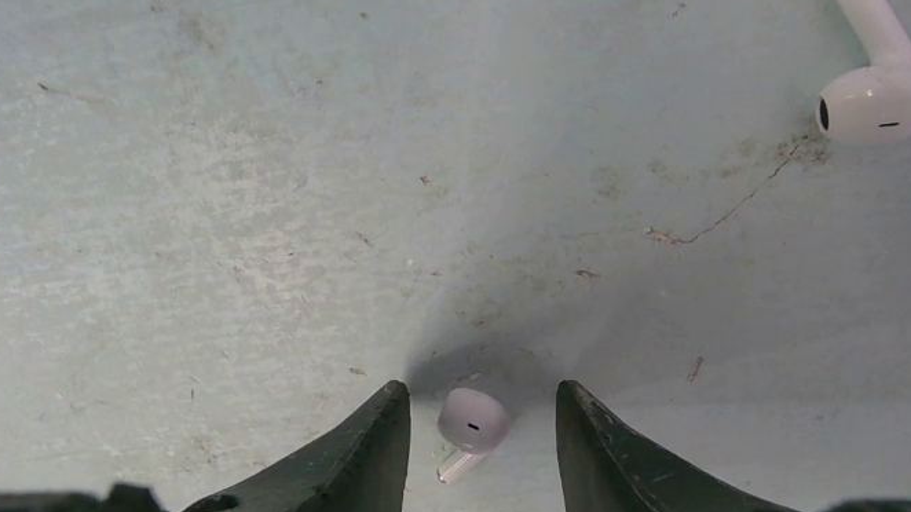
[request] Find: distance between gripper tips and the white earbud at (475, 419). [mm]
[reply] 8 millimetres.
